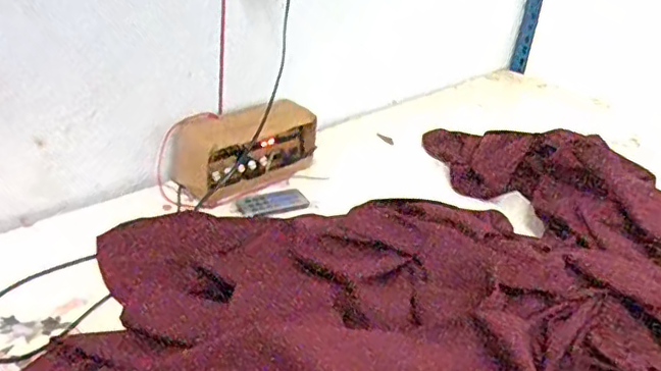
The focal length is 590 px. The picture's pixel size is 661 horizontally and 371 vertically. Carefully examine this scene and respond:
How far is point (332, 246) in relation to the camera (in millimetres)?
551

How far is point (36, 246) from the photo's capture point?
61.1 centimetres

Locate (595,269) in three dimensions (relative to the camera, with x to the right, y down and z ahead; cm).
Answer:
(25.3, 8.0, 56.5)

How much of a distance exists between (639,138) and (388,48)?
46.1cm

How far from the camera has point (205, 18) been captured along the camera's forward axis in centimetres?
76.7

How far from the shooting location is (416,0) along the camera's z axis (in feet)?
3.409

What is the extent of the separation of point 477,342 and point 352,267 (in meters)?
0.132

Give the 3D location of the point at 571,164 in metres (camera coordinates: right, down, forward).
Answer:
(0.300, -0.026, 0.735)

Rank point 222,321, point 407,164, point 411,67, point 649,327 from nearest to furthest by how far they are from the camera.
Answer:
1. point 222,321
2. point 649,327
3. point 407,164
4. point 411,67

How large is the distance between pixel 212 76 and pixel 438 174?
0.346 m

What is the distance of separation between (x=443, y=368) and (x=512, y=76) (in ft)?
3.033

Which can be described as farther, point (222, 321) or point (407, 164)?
point (407, 164)

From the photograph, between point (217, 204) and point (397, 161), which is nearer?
point (217, 204)

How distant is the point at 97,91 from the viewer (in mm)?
667

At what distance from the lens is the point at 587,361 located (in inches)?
18.56

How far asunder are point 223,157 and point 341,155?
18.4 cm

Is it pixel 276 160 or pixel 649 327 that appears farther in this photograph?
pixel 276 160

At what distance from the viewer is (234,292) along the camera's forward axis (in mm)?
491

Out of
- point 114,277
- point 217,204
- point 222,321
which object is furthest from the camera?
point 217,204

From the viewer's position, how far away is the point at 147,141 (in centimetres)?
77.7

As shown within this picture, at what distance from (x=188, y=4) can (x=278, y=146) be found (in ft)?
0.684

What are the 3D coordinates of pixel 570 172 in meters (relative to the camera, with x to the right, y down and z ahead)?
(0.297, -0.016, 0.732)

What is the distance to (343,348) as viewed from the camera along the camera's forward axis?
0.452 metres
